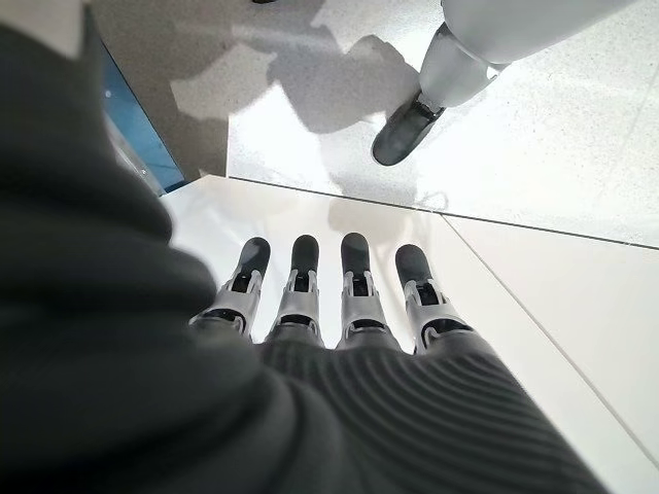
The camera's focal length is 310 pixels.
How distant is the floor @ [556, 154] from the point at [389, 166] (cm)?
27.4 cm
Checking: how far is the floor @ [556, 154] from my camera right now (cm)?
52.0 cm
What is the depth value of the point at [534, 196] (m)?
0.547 m
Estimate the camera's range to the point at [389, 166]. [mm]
559 mm
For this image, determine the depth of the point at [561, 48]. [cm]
46.9 cm
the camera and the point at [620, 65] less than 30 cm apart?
Nope
